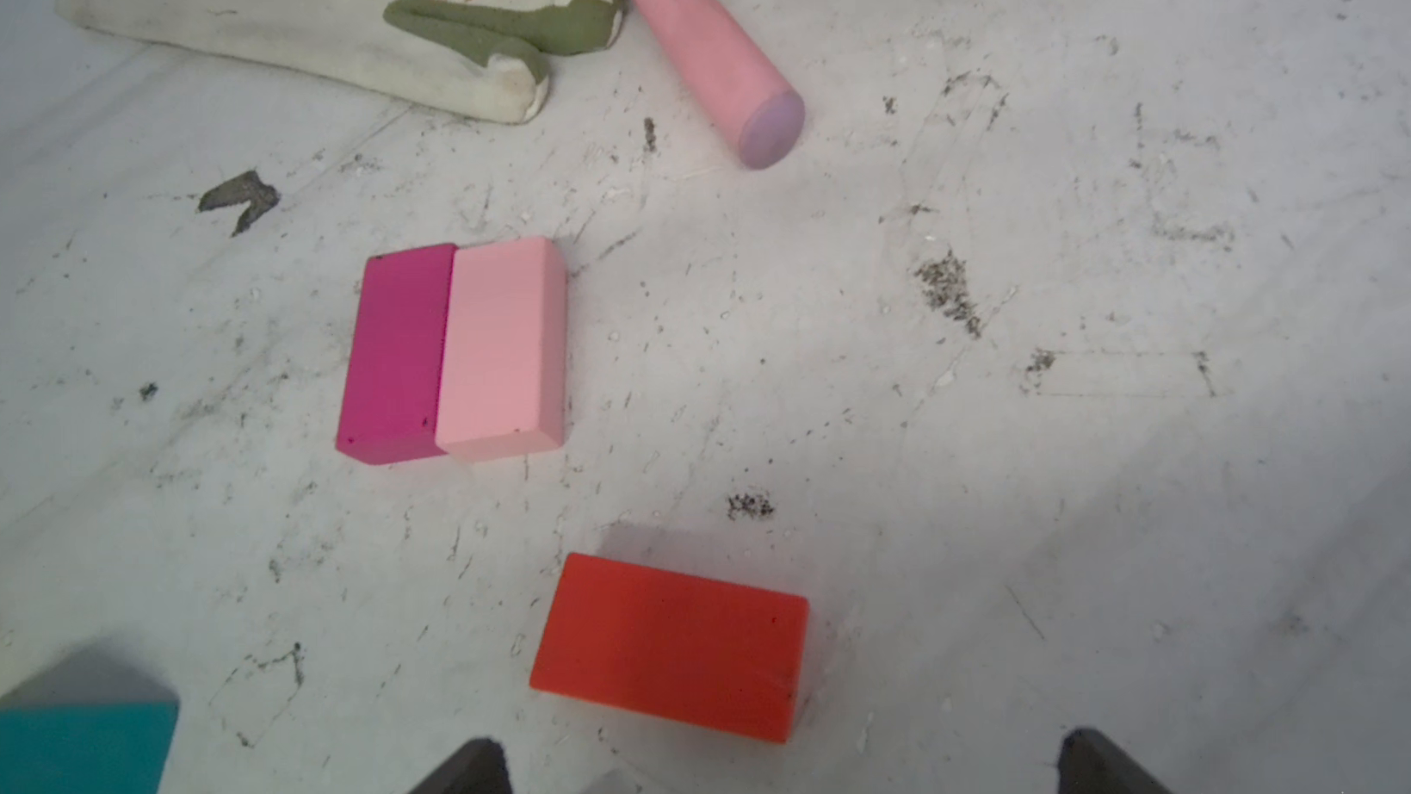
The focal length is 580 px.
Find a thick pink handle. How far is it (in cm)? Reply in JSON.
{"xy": [748, 100], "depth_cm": 17.4}
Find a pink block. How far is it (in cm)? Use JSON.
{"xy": [502, 409], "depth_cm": 15.7}
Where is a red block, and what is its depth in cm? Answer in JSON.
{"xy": [674, 646], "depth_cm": 13.2}
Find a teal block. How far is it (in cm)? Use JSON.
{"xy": [89, 764], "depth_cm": 14.1}
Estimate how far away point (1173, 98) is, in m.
0.19
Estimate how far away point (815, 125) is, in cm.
20.0
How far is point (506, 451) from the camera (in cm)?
16.5
